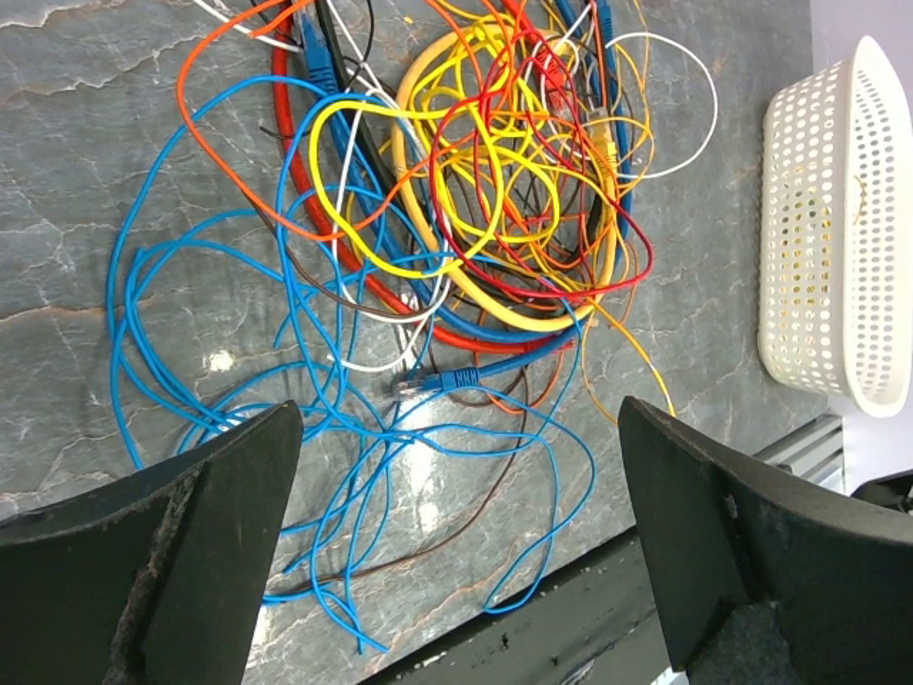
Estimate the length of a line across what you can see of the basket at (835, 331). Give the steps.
Actual size ≈ 29.7 cm
Edges: (835, 64), (835, 391)
Apparent size = 391 - 64 = 327 px
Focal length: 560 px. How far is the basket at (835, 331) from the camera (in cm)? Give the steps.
Distance from the camera = focal length * actual size / apparent size = 560 * 29.7 / 327 = 50.9 cm
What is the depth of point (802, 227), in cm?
51.1
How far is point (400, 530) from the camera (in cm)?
27.3
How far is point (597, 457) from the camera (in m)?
0.38
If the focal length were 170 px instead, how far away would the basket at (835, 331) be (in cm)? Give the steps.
Distance from the camera = focal length * actual size / apparent size = 170 * 29.7 / 327 = 15.4 cm
